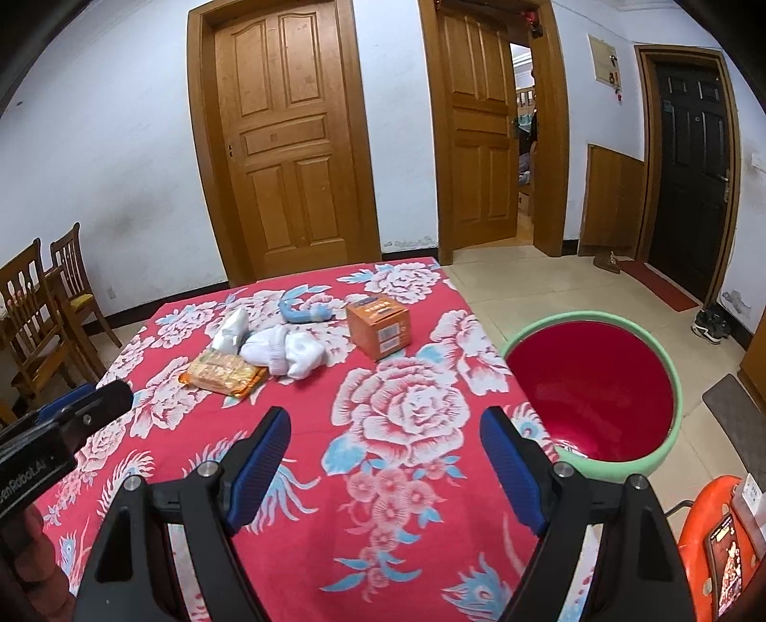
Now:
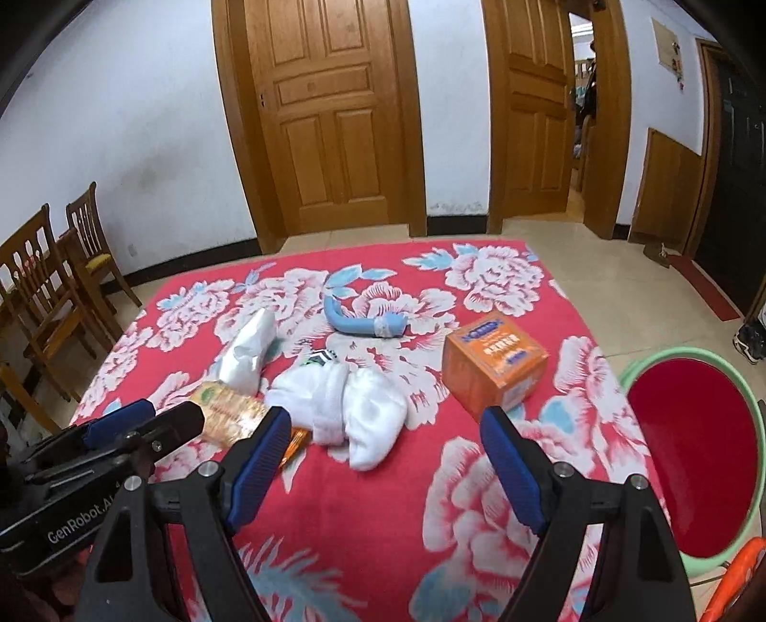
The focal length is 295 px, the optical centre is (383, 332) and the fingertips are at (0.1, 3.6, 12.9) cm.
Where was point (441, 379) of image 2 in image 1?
[351, 340]
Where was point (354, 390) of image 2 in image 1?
[291, 337]
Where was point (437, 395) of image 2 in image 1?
[348, 348]
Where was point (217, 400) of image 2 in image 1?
[210, 359]
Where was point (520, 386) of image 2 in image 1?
[390, 329]
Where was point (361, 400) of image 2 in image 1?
[294, 340]
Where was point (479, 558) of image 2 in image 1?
[368, 431]
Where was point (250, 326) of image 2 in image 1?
[232, 318]
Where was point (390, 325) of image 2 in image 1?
[320, 313]
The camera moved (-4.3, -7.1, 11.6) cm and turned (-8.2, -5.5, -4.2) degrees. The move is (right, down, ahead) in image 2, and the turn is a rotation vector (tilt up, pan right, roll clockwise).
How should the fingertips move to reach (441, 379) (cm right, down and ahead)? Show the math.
Match in image 1: (351, 340)
Lens distortion: small
With the camera's turn undone = (351, 340) rotated by (8.2, 5.5, 4.2) degrees = (380, 296)
Shift in y = 296 - 379 = -83 px
Pixels from centre = 296 - 332 = -36 px
Depth = (focal length * move down - pixels from centre * move ahead) / shift = (295 * (-7.1) - (-36) * 11.6) / (-83) = (-2094.5 - (-417.6)) / (-83) = -1676.9 / (-83) = 20.2 cm
Right of the camera = (x - centre x) * depth / focal length = (441 - 383) * 20.2 / 295 = 4.0 cm
Down from the camera = (y - centre y) * depth / focal length = (379 - 332) * 20.2 / 295 = 3.2 cm
From the fingertips = (right, down, depth) - fingertips = (4.0, 3.2, 20.2) - (0.1, 3.6, 12.9) = (3.9, -0.4, 7.3) cm
Between the fingers? no
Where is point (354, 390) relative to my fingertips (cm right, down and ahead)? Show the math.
Match in image 1: (291, 337)
Lens distortion: small
With the camera's turn undone = (291, 337) rotated by (8.2, 5.5, 4.2) degrees = (322, 289)
Shift in y = 289 - 390 = -101 px
Pixels from centre = 289 - 332 = -43 px
Depth = (focal length * move down - pixels from centre * move ahead) / shift = (295 * (-7.1) - (-43) * 11.6) / (-101) = (-2094.5 - (-498.8)) / (-101) = -1595.7 / (-101) = 15.8 cm
Right of the camera = (x - centre x) * depth / focal length = (354 - 383) * 15.8 / 295 = -1.6 cm
Down from the camera = (y - centre y) * depth / focal length = (390 - 332) * 15.8 / 295 = 3.1 cm
From the fingertips = (right, down, depth) - fingertips = (-1.6, 3.1, 15.8) - (0.1, 3.6, 12.9) = (-1.7, -0.5, 2.9) cm
Between the fingers? no
